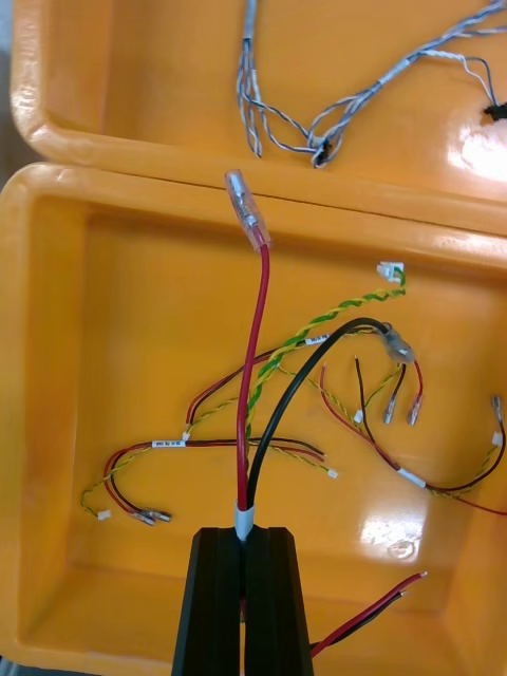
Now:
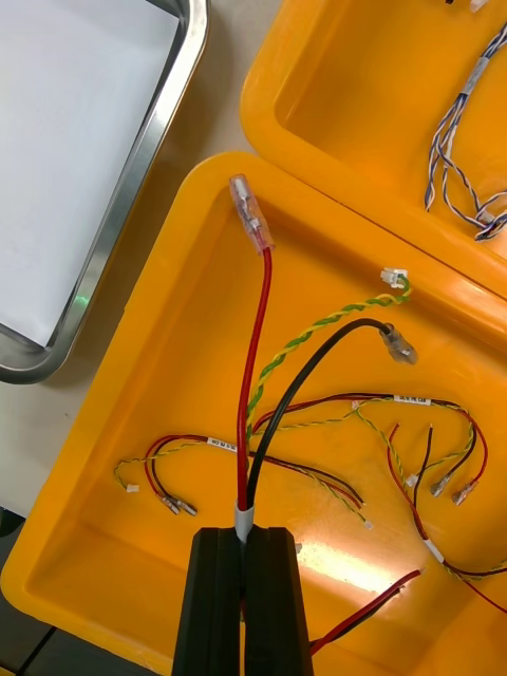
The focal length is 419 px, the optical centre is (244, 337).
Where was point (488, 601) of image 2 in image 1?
[483, 509]
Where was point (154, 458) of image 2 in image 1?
[110, 478]
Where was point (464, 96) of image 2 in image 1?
[247, 40]
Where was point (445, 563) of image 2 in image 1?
[428, 486]
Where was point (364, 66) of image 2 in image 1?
[149, 48]
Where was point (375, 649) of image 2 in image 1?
[400, 595]
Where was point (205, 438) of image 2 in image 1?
[150, 443]
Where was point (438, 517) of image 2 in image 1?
[402, 443]
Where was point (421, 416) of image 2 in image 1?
[343, 351]
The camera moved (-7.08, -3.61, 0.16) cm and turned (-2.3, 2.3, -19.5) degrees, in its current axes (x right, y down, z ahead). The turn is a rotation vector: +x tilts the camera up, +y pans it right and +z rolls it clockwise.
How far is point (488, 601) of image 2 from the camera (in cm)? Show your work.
In image 1: (483, 509)
Lens distortion: small
With the camera's turn undone = (483, 509) rotated by (2.3, -2.3, 19.5) degrees = (392, 551)
Shift in x = 392 − 488 = -96 px
Pixels from centre = 392 − 244 = 148 px
Depth = (focal length × move right − pixels from centre × move ahead) / shift = (419 × (-7.08) − 148 × 0.16) / (-96) = (-2966.52 − 23.68) / (-96) = -2990.2 / (-96) = 31.1 cm
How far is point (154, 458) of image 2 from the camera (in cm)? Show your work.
In image 1: (110, 478)
Lens distortion: small
With the camera's turn undone = (110, 478) rotated by (2.3, -2.3, 19.5) degrees = (56, 406)
Shift in x = 56 − 154 = -98 px
Pixels from centre = 56 − 244 = -188 px
Depth = (focal length × move right − pixels from centre × move ahead) / shift = (419 × (-7.08) − (-188) × 0.16) / (-98) = (-2966.52 − (-30.08)) / (-98) = -2936.44 / (-98) = 30.0 cm
